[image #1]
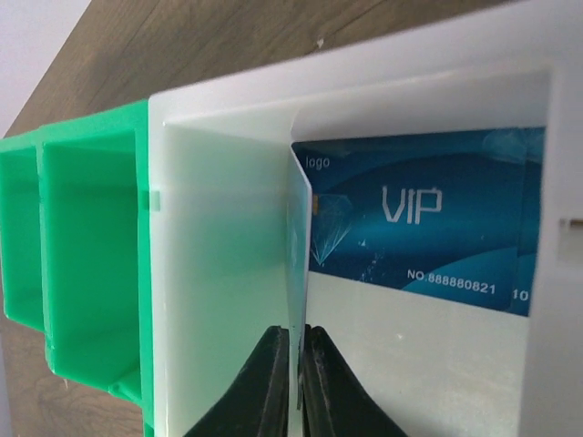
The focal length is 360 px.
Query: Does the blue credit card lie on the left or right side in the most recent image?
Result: Right
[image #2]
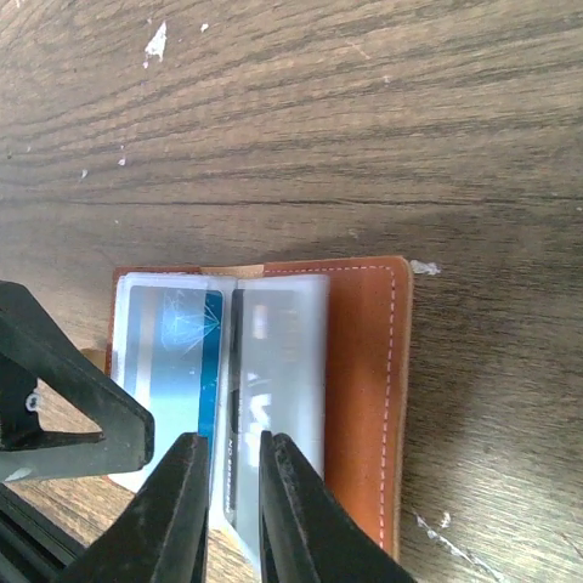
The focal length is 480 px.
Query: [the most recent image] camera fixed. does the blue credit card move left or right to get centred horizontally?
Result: Right
